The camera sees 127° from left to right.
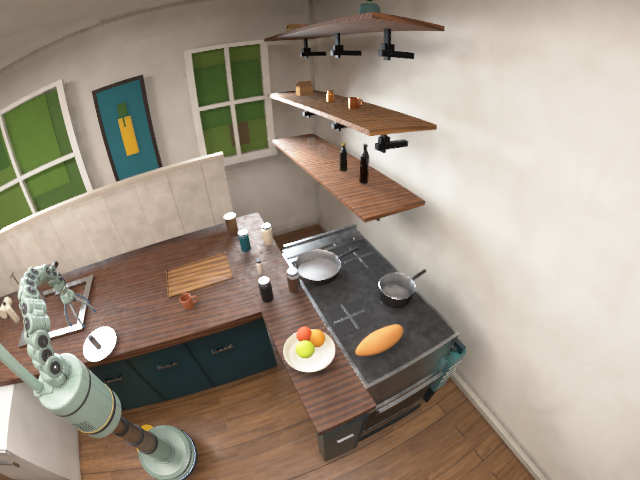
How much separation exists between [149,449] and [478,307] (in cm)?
234.0

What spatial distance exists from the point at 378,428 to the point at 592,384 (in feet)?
4.87

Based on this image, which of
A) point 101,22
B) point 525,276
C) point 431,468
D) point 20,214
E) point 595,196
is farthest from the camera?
point 20,214

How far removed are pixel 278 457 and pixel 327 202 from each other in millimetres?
2905

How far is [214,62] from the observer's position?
2.31 meters

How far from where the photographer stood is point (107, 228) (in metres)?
1.90

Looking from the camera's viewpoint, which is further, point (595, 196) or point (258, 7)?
point (258, 7)

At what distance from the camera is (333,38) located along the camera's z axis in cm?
233.2

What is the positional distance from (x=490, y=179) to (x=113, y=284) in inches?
105.86

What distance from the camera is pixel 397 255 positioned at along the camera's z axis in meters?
2.54

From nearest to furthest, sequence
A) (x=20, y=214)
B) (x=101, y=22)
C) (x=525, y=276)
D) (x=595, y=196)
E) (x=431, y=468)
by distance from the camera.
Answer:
(x=595, y=196)
(x=525, y=276)
(x=431, y=468)
(x=101, y=22)
(x=20, y=214)

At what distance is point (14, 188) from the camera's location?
1801mm

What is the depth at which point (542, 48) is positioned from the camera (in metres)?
0.82

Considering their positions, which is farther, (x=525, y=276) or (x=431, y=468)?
(x=431, y=468)

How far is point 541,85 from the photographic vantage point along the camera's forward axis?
920 mm

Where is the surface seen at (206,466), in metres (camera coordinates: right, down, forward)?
(-0.836, 1.669, 1.541)

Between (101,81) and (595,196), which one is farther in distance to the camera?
(101,81)

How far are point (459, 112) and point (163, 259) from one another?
2.34 meters

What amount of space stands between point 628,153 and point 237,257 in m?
2.39

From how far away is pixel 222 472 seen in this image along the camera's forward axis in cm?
151.8

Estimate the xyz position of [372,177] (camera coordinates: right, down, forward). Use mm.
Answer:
(381, -453, 2029)

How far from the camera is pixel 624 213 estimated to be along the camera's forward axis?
721 millimetres

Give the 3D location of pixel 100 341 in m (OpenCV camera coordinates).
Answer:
(-1.406, 0.650, 1.387)
